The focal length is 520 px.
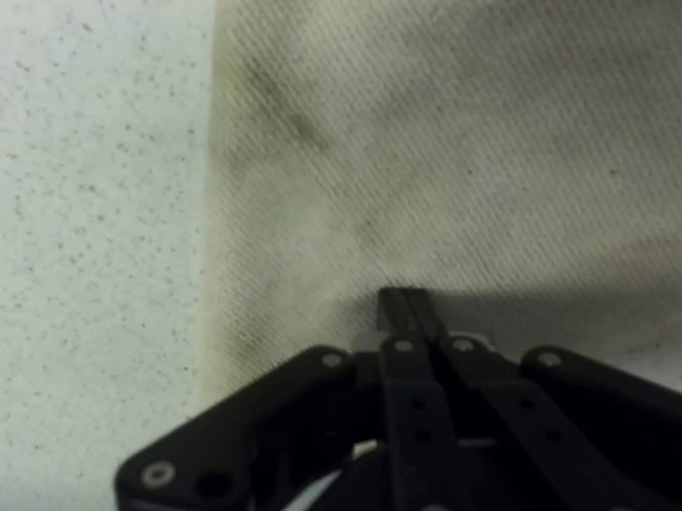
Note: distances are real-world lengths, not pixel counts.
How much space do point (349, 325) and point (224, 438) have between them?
0.301ft

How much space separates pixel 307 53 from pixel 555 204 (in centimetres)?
8.3

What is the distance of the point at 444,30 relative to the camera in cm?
13.6

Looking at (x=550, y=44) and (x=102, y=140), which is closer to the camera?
(x=550, y=44)

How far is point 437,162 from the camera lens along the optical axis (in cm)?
15.2

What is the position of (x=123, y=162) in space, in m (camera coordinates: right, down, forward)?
(-0.069, -0.030, 0.162)

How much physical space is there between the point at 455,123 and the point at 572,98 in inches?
1.17

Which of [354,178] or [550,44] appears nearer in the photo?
[550,44]

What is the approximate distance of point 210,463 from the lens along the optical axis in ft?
0.287

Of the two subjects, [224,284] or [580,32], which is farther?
[224,284]

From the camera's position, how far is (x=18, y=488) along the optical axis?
251mm

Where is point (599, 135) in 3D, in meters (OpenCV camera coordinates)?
(0.069, -0.032, 0.145)

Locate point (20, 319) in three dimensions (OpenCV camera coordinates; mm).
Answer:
(-126, 25, 197)

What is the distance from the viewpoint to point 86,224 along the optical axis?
174 mm

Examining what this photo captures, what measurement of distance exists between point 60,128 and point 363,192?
97 millimetres

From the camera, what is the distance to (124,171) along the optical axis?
0.163 m

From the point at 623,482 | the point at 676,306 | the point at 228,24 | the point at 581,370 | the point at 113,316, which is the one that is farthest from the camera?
the point at 113,316

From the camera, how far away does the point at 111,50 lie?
14.5 centimetres

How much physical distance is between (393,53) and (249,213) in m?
0.064

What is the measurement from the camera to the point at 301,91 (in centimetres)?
14.6

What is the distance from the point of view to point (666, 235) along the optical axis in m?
0.157

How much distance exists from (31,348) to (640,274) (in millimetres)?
222

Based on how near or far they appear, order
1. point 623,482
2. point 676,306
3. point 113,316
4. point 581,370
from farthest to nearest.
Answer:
point 113,316 > point 676,306 > point 581,370 > point 623,482
